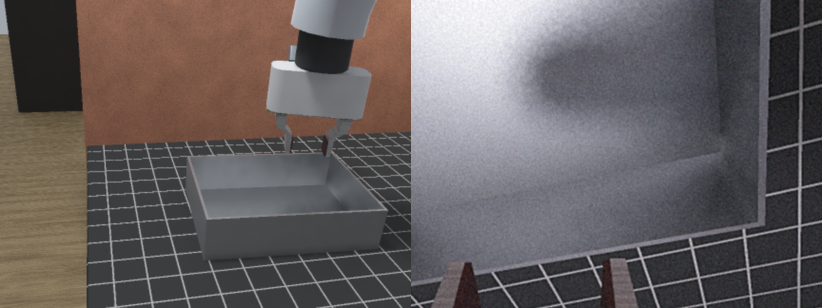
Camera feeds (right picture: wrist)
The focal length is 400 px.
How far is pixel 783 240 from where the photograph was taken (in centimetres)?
29.6

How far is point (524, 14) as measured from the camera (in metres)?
0.176

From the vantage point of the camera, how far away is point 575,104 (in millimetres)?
208

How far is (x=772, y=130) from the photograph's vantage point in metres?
0.235

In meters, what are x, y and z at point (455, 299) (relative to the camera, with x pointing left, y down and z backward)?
(0.043, 0.039, -0.105)

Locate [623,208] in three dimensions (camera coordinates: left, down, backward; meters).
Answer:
(-0.003, 0.029, -0.216)

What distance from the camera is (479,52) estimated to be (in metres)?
0.185

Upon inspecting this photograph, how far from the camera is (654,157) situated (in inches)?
9.26

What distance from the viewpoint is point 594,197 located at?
22.7 centimetres

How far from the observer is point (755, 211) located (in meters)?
0.195

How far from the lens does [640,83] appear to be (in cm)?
20.4

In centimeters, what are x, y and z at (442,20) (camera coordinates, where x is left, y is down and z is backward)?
(8.0, -6.2, -17.4)
